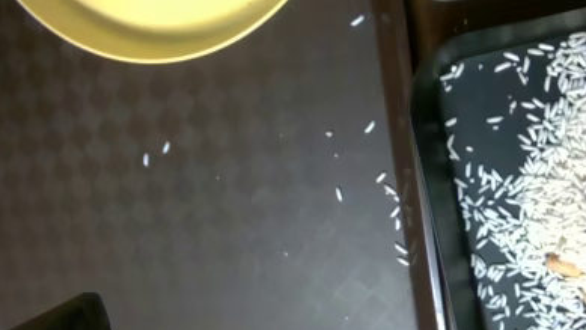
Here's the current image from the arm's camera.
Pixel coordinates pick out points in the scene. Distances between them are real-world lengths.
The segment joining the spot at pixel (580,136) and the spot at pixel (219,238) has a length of 18 cm.
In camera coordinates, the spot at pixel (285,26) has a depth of 22 cm.
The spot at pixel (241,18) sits 22 cm from the camera.
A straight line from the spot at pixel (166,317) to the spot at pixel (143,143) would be 10 cm long.
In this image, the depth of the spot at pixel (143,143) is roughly 26 cm.
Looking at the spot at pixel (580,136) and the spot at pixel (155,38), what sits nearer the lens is the spot at pixel (580,136).
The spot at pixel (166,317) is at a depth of 28 cm.
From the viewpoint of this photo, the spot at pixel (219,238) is 26 cm away.
